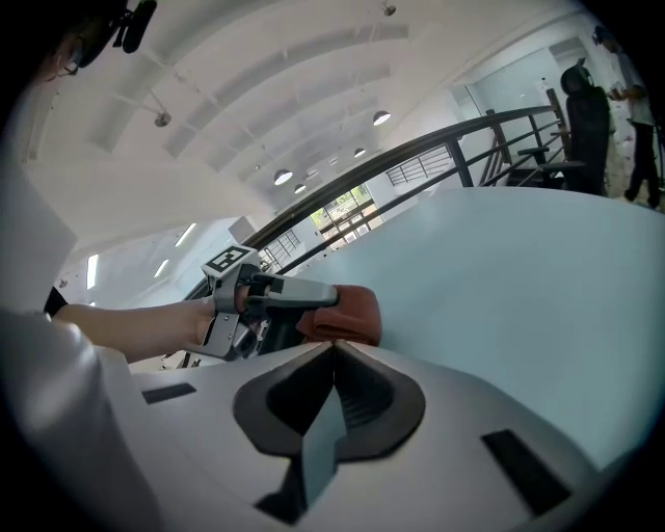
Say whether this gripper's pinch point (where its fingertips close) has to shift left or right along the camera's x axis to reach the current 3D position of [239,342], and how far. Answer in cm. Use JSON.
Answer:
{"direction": "left", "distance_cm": 8.9}

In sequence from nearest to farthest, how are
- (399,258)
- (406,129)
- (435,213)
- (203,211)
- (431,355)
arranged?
1. (431,355)
2. (399,258)
3. (435,213)
4. (203,211)
5. (406,129)

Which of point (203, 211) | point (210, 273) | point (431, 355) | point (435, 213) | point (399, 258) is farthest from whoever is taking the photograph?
point (203, 211)

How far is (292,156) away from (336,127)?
1.78 m

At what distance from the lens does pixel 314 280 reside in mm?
516

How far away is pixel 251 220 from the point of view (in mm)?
4700

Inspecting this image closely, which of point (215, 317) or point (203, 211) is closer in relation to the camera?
point (215, 317)

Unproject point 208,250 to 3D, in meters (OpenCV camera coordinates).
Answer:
(-4.693, -0.422, 4.862)

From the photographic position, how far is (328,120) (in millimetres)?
3824

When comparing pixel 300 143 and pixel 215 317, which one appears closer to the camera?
pixel 215 317

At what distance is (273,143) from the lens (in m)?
3.67

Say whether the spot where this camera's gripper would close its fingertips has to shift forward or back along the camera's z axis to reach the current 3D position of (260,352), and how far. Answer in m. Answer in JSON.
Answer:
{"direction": "forward", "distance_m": 0.050}

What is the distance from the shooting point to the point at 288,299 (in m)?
0.16

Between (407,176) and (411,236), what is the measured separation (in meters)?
6.68

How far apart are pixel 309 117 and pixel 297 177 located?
2634 mm

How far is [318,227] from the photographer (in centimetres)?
624.6

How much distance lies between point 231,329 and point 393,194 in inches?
300.12

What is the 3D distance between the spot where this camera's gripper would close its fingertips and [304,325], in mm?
58

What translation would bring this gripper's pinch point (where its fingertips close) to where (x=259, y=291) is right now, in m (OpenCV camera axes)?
(-0.084, -0.018, 0.068)

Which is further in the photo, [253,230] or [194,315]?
[253,230]

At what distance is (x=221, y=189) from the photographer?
339.7cm

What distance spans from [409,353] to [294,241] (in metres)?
6.27

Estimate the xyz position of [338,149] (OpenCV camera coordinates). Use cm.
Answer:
(11.5, -443.0, 534.6)

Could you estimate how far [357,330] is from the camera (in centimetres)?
14.5

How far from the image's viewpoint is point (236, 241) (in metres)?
4.88

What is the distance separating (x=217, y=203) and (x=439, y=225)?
176.67 inches

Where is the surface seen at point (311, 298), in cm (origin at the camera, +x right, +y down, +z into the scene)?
(-2.5, 3.8, 15.9)
